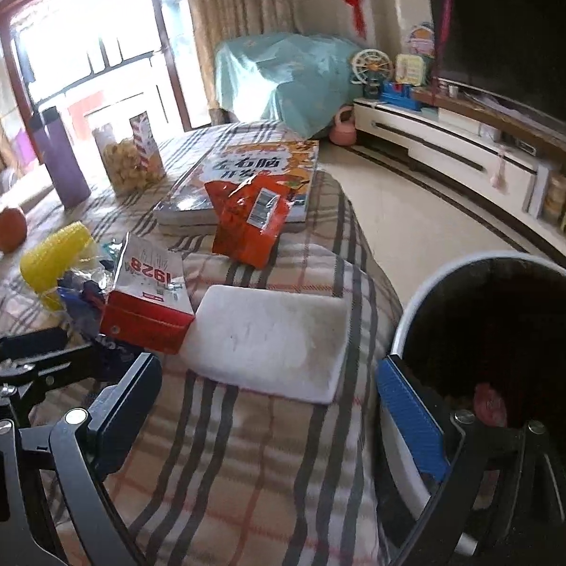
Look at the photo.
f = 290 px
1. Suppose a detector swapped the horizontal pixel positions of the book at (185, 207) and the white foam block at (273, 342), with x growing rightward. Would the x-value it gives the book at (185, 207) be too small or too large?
too large
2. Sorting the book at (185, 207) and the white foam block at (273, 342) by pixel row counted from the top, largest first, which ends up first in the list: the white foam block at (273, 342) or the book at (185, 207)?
the white foam block
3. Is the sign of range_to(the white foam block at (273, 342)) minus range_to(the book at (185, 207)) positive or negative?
negative
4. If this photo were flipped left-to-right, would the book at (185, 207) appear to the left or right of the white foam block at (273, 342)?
right
